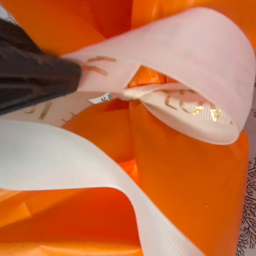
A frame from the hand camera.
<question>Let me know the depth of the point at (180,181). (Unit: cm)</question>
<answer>approx. 10.1 cm</answer>
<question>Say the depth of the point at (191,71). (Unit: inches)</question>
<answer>approx. 3.3 in</answer>
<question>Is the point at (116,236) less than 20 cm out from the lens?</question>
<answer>yes</answer>
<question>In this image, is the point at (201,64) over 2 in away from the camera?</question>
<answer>yes</answer>
